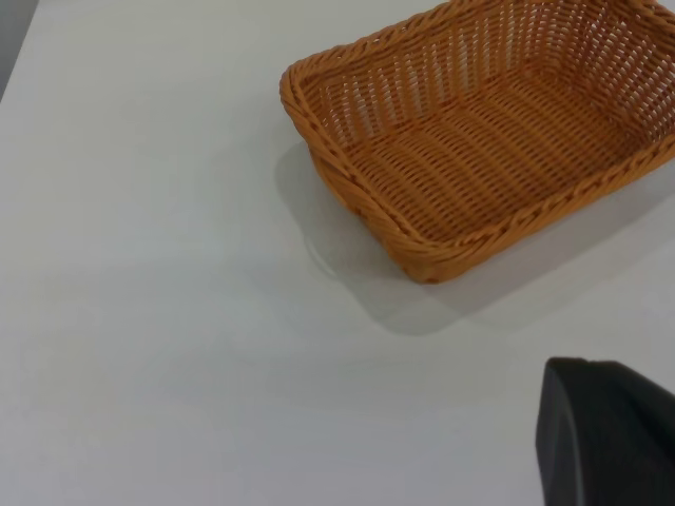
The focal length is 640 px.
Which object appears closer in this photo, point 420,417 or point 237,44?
point 420,417

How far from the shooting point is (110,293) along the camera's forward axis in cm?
46.2

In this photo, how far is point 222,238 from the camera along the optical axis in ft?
1.576

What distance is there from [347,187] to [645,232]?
224 mm

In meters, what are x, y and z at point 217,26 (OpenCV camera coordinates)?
(-0.114, -0.211, 0.582)

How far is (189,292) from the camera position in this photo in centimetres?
46.1

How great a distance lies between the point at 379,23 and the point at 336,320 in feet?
0.949

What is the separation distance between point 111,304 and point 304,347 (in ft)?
0.463

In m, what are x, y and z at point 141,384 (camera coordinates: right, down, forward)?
(-0.135, 0.081, 0.430)

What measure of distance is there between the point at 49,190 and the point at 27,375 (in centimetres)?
15.0

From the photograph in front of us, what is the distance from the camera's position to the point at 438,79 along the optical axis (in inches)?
20.70

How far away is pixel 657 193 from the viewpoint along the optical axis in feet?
1.617

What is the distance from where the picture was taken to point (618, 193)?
1.622 ft

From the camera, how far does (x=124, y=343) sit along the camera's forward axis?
1.458 feet

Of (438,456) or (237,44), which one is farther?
(237,44)

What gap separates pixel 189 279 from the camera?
1.528 ft

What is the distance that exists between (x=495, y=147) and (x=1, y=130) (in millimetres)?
401

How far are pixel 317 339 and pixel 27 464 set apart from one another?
19.7cm

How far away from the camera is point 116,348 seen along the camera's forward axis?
443 mm

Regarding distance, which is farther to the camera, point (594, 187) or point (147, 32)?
point (147, 32)

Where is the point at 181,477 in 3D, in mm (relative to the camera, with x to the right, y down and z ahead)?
(-101, 133, 402)
